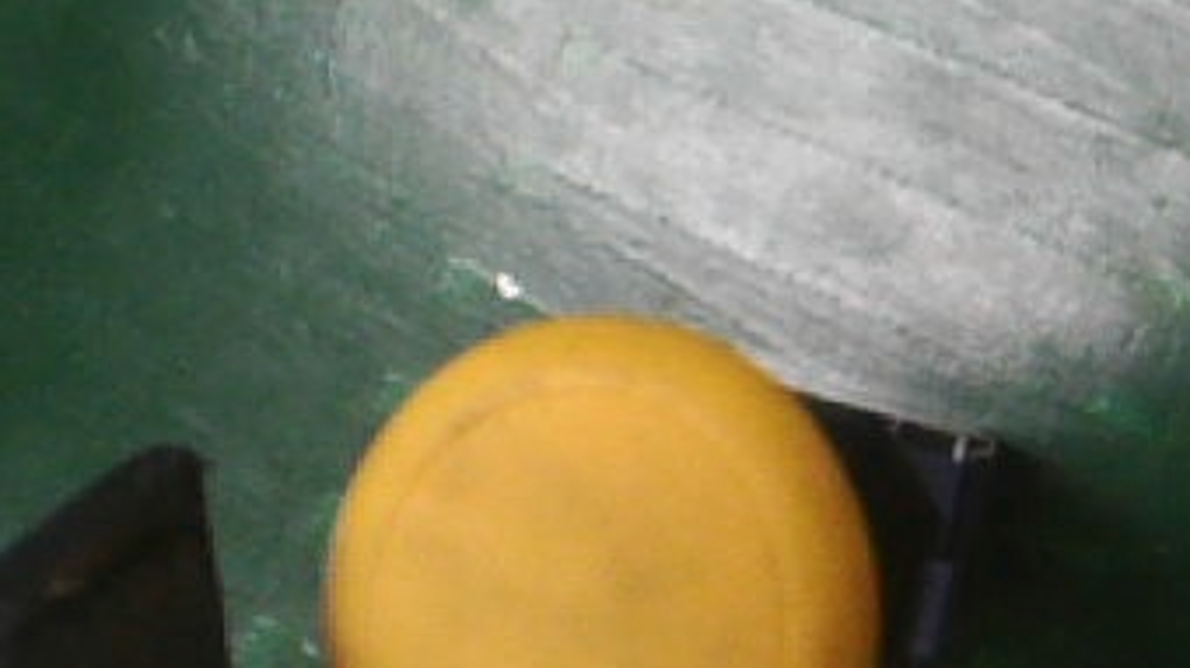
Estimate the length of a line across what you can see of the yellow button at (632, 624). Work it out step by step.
Real size ≈ 3.4 cm
Edges: (330, 624), (876, 624)
Size in the image = 876 − 330 = 546 px
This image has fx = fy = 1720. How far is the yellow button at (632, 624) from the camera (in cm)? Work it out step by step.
Depth = focal length × real size ÷ size in the image = 1720 × 3.4 ÷ 546 = 10.7 cm
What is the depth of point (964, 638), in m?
0.18
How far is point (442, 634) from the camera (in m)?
0.10
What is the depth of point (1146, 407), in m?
0.18
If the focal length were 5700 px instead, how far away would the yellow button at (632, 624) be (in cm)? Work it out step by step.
Depth = focal length × real size ÷ size in the image = 5700 × 3.4 ÷ 546 = 35.5 cm
